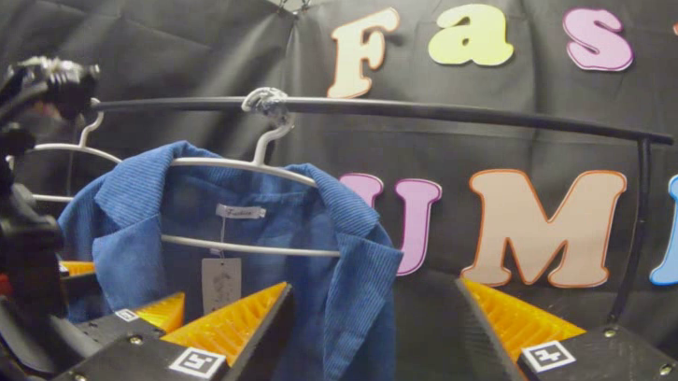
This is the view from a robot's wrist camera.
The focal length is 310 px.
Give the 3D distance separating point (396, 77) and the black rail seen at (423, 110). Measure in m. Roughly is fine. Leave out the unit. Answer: 0.59
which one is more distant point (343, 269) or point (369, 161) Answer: point (369, 161)
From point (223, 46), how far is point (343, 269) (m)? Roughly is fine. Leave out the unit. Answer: 0.99
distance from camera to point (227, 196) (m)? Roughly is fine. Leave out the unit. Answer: 0.30
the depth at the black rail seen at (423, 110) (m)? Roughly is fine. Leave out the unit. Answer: 0.28
